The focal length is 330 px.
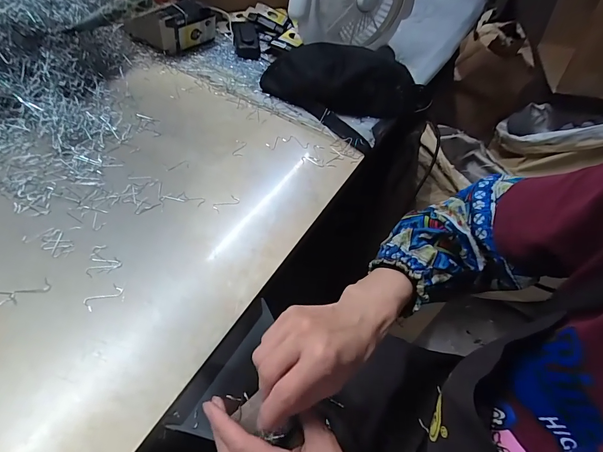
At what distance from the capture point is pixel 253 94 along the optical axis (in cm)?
59.8

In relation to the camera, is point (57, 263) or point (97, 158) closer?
point (57, 263)

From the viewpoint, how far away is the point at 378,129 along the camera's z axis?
57.4 centimetres

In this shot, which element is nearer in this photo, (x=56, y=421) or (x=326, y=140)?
(x=56, y=421)

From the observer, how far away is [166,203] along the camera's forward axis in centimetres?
42.3

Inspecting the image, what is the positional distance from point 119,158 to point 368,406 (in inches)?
19.91

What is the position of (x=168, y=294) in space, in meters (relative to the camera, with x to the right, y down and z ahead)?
(-0.143, 0.073, 0.351)

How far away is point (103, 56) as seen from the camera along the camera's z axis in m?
0.554

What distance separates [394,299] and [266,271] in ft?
0.470

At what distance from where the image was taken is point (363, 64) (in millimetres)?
536

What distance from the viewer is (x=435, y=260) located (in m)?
0.347

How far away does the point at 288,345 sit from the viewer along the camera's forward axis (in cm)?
26.9

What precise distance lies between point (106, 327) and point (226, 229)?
0.166 meters

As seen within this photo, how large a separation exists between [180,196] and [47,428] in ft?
0.881

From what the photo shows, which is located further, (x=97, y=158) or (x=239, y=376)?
(x=97, y=158)

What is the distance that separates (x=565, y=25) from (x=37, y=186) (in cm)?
145.1

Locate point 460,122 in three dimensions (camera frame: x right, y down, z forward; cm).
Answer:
(44.1, -28.8, 95.6)

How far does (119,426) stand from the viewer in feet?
0.893

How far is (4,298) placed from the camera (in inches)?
12.63

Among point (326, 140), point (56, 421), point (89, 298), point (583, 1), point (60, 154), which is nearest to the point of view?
point (56, 421)

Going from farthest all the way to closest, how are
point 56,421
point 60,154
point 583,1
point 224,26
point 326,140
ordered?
1. point 583,1
2. point 224,26
3. point 326,140
4. point 60,154
5. point 56,421

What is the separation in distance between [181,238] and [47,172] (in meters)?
0.206

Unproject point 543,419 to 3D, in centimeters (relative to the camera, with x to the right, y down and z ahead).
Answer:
(17.5, 14.1, 25.3)
